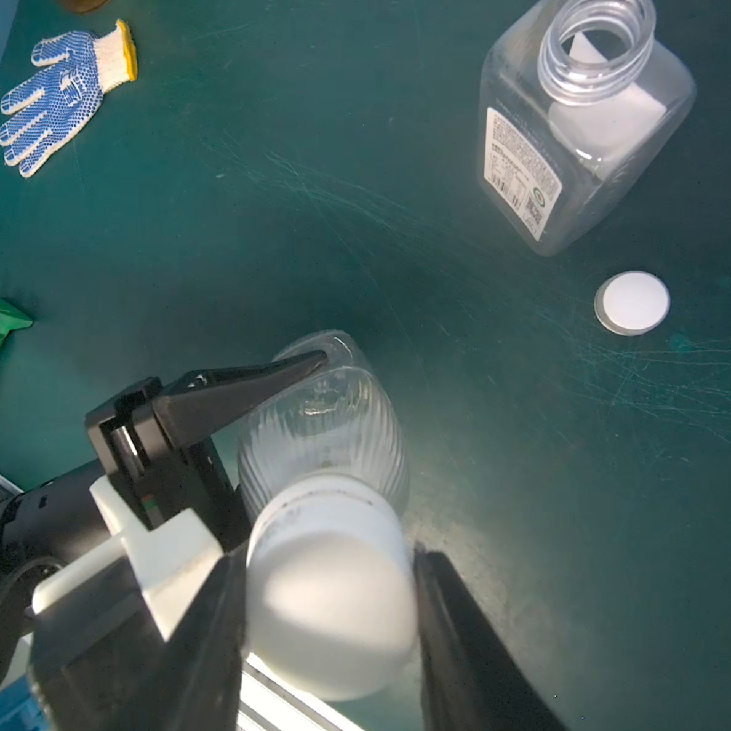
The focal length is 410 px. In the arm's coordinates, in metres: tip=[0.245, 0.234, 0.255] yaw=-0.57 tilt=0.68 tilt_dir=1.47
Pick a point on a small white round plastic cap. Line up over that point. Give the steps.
Small white round plastic cap: at (326, 619)
Spot straight below the gripper: (339, 585)
Gap right in the image ≈ -0.001 m
Gap up in the image ≈ -0.004 m
Image right, in the arm's axes = (cos(yaw), sin(yaw)) = (cos(-0.57), sin(-0.57)) = (0.842, -0.540)
Image up, in the arm's axes = (-sin(yaw), cos(yaw)) = (0.540, 0.842)
Move = gap right · image right + gap up · image up = -0.001 · (0.842, -0.540) + (-0.004) · (0.540, 0.842) = (-0.003, -0.003) m
Target = tip + move = (0.245, 0.234) + (-0.003, -0.003) = (0.242, 0.231) m
Length of the move = √((-0.003)² + (-0.003)²) = 0.004 m
Lined up to begin with (within 0.02 m)? 0.004 < 0.02, so yes
